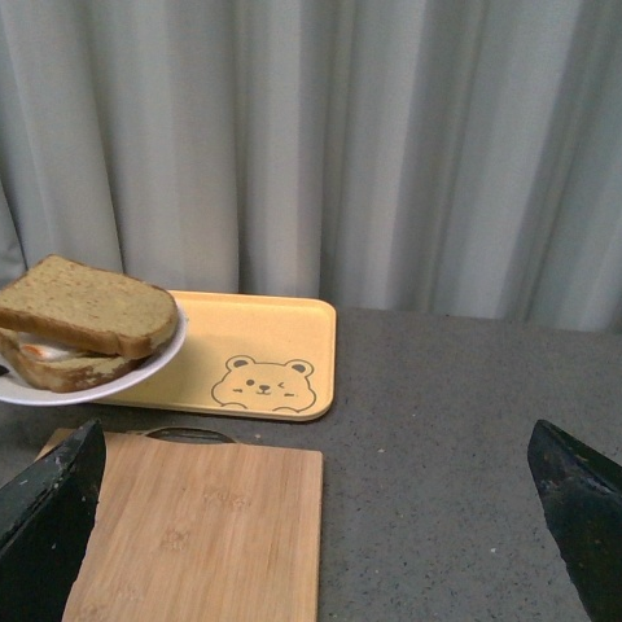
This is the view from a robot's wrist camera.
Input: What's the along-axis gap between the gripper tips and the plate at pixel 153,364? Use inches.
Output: About 11.3 in.
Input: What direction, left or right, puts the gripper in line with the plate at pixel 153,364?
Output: Left, as far as I can tell.
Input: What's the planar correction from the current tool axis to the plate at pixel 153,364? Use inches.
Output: Move the gripper 4.1 in left and 7.4 in down.
